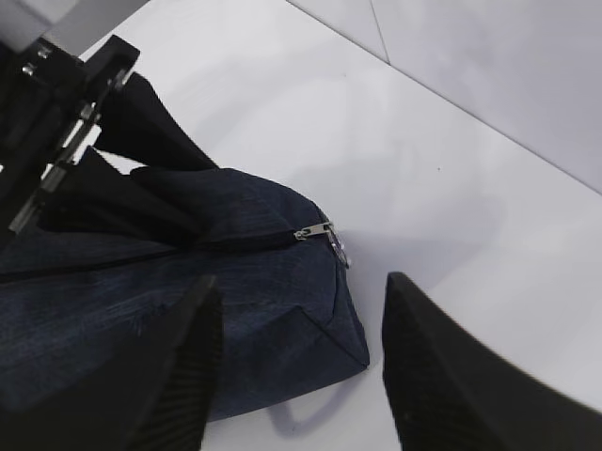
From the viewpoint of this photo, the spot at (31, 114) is 179 mm away.
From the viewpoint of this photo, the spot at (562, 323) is 307 mm away.
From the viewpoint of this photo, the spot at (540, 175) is 363 mm away.
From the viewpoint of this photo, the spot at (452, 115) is 420 mm away.
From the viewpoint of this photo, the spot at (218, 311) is 114 mm away.
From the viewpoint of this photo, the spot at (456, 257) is 354 mm away.
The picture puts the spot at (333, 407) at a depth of 335 mm.
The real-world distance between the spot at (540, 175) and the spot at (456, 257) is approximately 93 mm.
